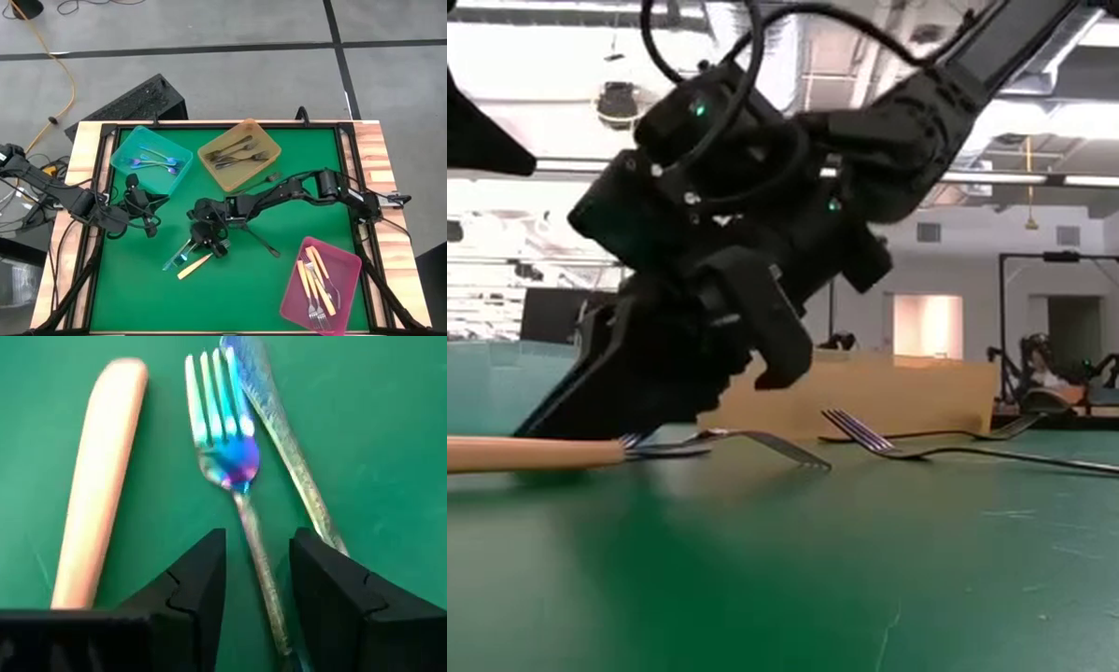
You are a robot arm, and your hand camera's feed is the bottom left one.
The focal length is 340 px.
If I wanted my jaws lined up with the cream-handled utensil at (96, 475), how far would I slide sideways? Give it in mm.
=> Left 51 mm.
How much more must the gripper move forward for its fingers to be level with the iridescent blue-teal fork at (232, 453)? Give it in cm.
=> Around 1.8 cm.
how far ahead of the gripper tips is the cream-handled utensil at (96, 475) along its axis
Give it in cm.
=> Around 0.7 cm.
